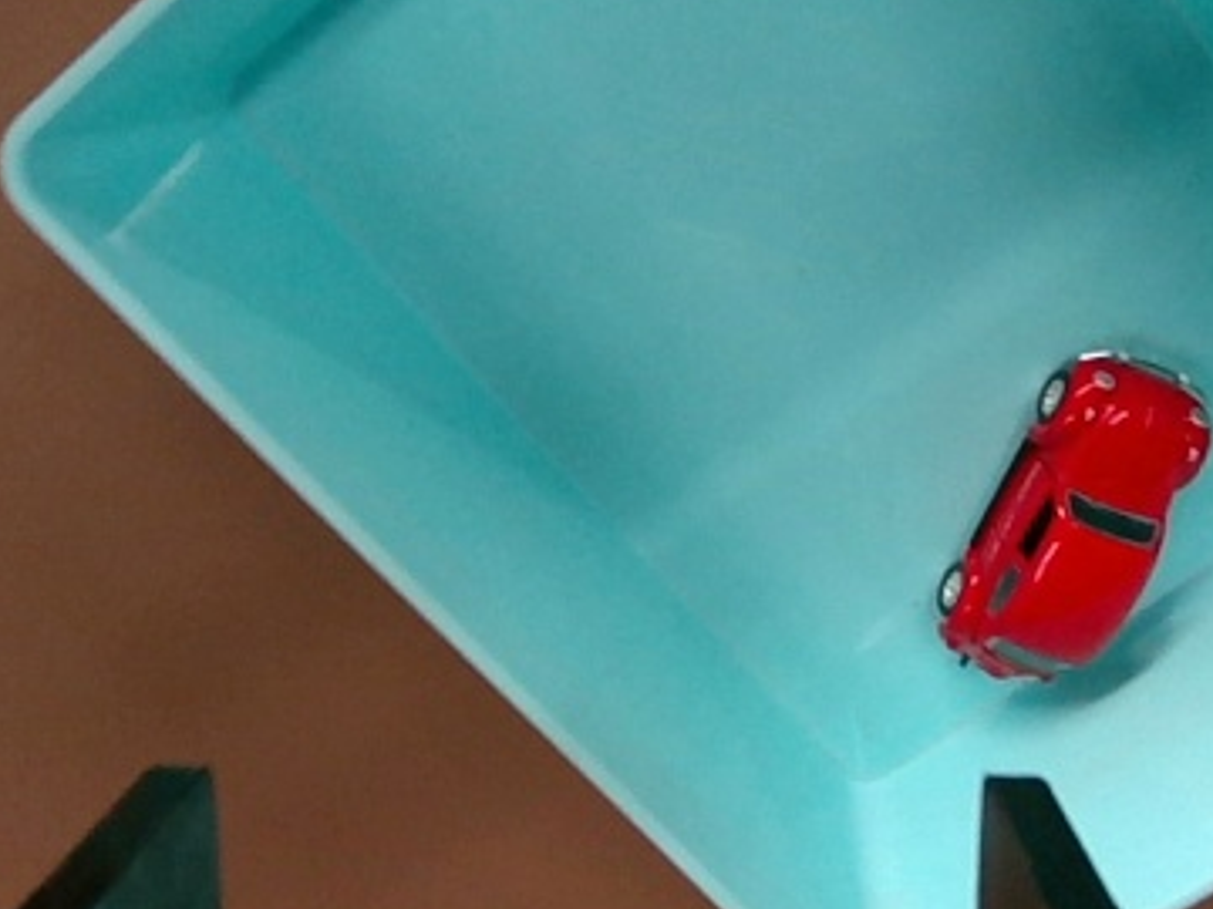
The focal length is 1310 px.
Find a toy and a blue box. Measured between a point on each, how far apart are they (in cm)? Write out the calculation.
Toy: pixel (1059, 563), depth ≈ 35.7 cm
Blue box: pixel (833, 15), depth ≈ 35.3 cm
Difference in the image plane ≈ 16.2 cm
Depth difference = 35.7 - 35.3 = 0.4 cm
Straight-line distance = √(difference in the image plane² + depth difference²) = √(16.2² + 0.4²) = 16.2 cm
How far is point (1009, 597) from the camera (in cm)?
36.5
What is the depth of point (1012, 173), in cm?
36.4
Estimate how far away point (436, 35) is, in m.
0.353
